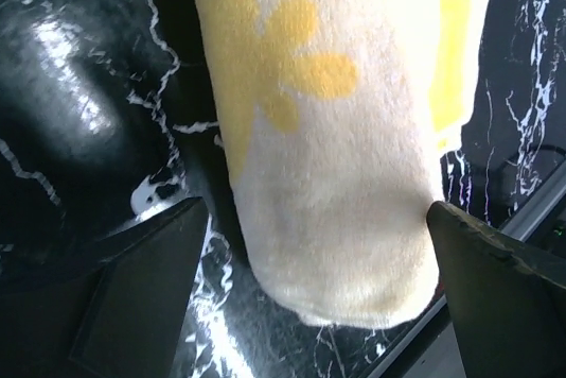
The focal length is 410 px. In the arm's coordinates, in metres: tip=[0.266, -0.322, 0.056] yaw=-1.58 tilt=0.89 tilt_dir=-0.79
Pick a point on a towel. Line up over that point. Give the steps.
Towel: at (322, 33)
Spot straight below the gripper: (317, 212)
Gap right in the image ≈ -0.009 m
Gap up in the image ≈ 0.062 m
Image right, in the arm's axes = (cos(yaw), sin(yaw)) = (cos(-1.58), sin(-1.58)) = (-0.009, -1.000)
Image up, in the arm's axes = (-sin(yaw), cos(yaw)) = (1.000, -0.009)
Move = gap right × image right + gap up × image up = -0.009 × (-0.009, -1.000) + 0.062 × (1.000, -0.009) = (0.062, 0.008) m
Goal = tip + move = (0.266, -0.322) + (0.062, 0.008) = (0.328, -0.314) m
Distance to move = √(0.062² + 0.008²) = 0.063 m
Lined up before moving (within 0.02 m)? 0.063 ≥ 0.02, so no
